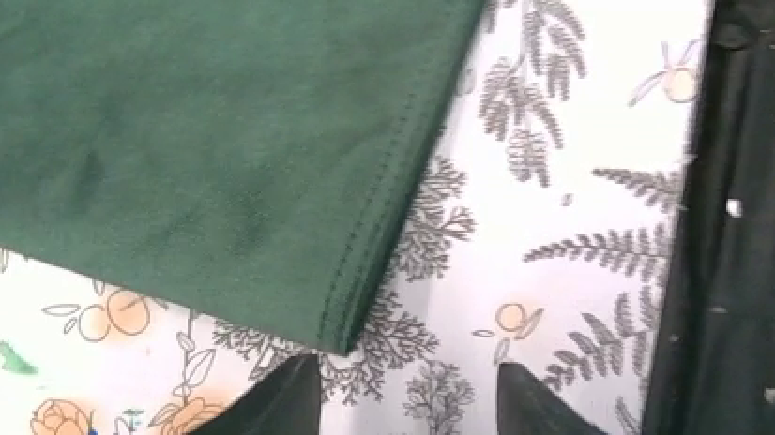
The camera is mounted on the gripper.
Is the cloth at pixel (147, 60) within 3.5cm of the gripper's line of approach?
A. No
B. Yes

A. No

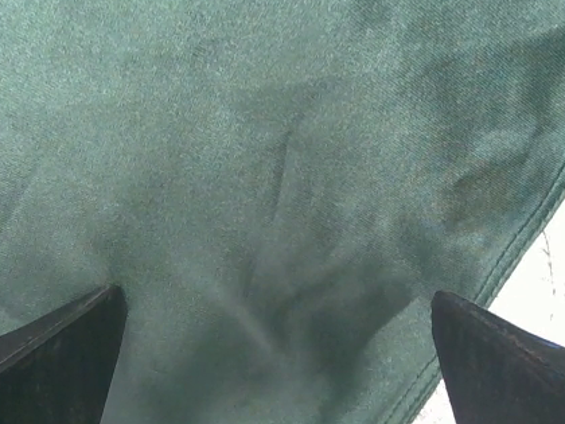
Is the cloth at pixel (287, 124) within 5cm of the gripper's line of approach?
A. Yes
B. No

A. Yes

